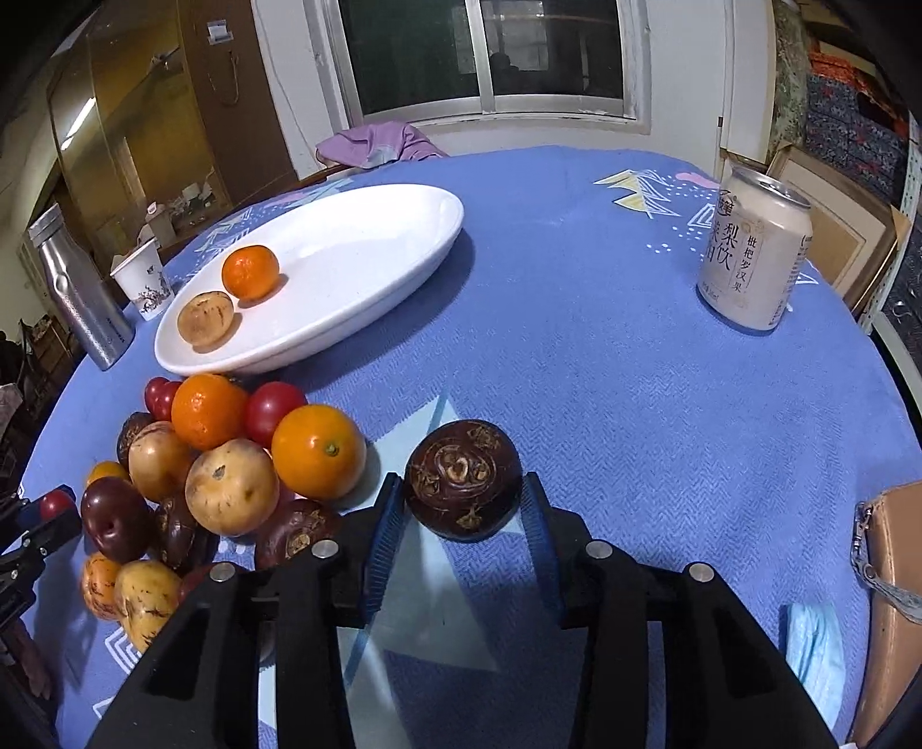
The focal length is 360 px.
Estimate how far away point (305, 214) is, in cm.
30.6
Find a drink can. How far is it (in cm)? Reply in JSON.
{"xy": [752, 253], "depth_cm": 13.2}
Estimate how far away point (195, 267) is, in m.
0.37
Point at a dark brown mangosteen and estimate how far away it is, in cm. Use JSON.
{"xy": [463, 477], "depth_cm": 11.0}
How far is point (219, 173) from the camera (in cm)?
78.9
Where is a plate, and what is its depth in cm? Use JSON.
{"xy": [357, 265], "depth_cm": 24.8}
